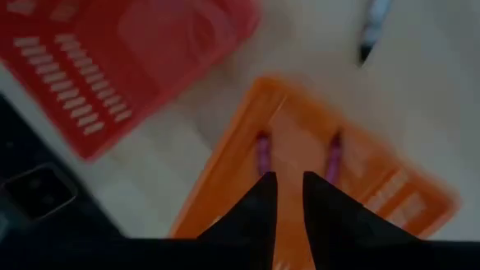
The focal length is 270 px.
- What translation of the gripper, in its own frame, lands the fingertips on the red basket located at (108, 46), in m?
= left 0.132, up 0.047, forward 0.121
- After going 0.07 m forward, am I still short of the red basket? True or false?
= true
